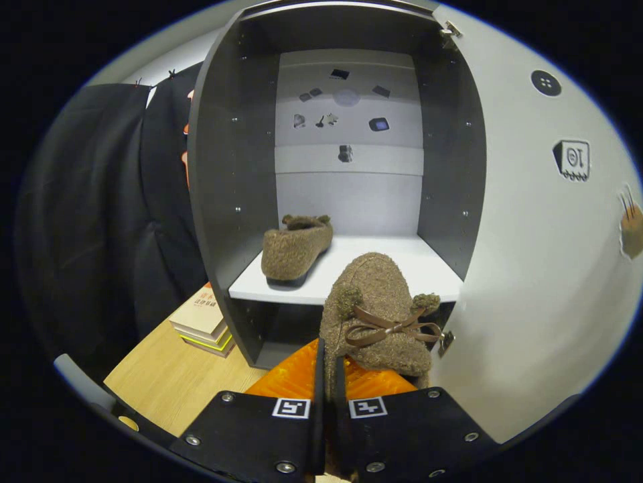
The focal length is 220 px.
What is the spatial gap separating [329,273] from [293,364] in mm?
222

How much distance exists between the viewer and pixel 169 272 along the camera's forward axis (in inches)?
35.86

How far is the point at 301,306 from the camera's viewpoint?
1.611 ft

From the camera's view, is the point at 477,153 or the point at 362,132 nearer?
the point at 477,153

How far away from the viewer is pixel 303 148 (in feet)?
1.518

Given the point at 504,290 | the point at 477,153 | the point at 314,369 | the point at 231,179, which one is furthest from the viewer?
the point at 231,179

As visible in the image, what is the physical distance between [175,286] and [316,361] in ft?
3.707

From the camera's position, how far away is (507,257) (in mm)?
156

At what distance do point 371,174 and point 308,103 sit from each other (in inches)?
9.88

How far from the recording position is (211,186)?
0.809 ft

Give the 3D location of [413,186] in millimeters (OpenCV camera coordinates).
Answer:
(213, -148, 467)

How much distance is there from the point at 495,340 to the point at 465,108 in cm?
34.1

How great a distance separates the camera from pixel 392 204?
491 mm

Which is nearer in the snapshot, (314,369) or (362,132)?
(314,369)

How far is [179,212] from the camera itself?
83.1 cm

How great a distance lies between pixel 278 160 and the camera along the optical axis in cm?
47.5

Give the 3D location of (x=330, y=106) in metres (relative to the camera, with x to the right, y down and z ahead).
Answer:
(0.018, -0.364, 0.423)

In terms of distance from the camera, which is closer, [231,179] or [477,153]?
[477,153]

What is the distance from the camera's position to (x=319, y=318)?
44.8cm

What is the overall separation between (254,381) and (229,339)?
0.145 meters

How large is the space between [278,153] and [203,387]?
25.72 inches

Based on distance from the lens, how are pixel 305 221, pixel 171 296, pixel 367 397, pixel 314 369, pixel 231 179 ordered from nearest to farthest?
pixel 367 397, pixel 314 369, pixel 231 179, pixel 305 221, pixel 171 296

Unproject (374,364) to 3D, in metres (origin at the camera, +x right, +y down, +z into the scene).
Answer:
(0.027, 0.074, 0.096)
